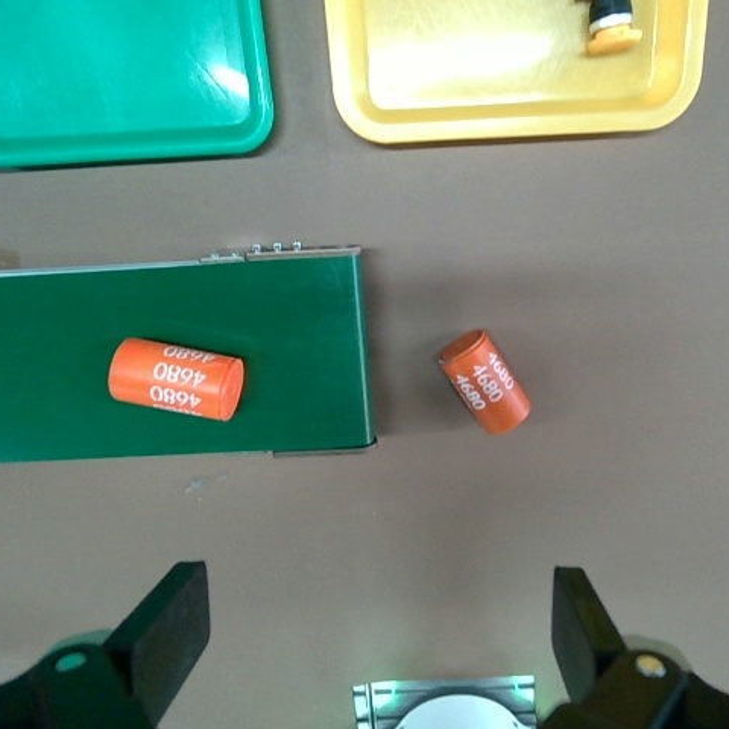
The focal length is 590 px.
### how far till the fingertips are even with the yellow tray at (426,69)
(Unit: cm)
roughly 30.7 cm

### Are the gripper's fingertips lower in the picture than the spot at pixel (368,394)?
yes

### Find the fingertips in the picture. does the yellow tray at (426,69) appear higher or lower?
higher

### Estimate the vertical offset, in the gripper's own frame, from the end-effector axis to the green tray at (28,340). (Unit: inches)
up 1.9 in

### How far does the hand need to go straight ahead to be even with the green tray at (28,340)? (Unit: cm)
roughly 28.1 cm

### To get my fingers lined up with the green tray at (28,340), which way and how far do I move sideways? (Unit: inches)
left 11.1 in

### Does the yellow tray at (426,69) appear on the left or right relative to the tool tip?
right

